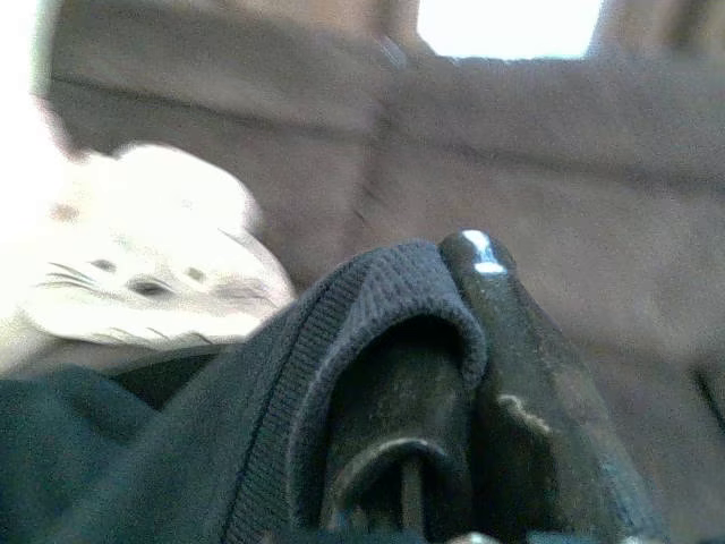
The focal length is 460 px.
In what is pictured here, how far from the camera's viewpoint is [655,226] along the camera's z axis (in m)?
0.73

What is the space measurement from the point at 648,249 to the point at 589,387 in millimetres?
794

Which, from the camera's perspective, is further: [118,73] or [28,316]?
[118,73]

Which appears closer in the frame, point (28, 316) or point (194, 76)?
point (28, 316)

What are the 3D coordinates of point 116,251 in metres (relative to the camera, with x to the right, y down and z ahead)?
(-0.332, -0.018, 0.616)

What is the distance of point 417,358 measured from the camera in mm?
59

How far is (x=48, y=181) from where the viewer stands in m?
0.74

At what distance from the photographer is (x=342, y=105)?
88.0cm

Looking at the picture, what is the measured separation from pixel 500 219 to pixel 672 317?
310 mm

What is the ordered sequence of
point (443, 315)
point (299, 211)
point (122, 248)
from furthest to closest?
point (299, 211) > point (122, 248) > point (443, 315)

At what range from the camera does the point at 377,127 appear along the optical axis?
0.88 meters

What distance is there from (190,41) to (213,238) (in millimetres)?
510

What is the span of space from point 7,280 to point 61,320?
105 millimetres

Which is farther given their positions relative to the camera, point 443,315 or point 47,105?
point 47,105

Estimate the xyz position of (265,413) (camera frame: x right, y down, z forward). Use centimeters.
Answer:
(-1.5, 2.3, 7.0)

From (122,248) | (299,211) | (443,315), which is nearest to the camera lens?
(443,315)

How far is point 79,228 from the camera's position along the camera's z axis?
2.062 ft

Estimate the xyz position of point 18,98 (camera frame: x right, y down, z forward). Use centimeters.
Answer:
(-58.7, -28.3, 78.4)

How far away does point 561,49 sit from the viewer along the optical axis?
0.81m

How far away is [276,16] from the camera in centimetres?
95.0

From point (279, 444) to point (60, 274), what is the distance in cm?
68.4

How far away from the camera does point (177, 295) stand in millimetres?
638

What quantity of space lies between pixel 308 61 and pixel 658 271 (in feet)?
2.37
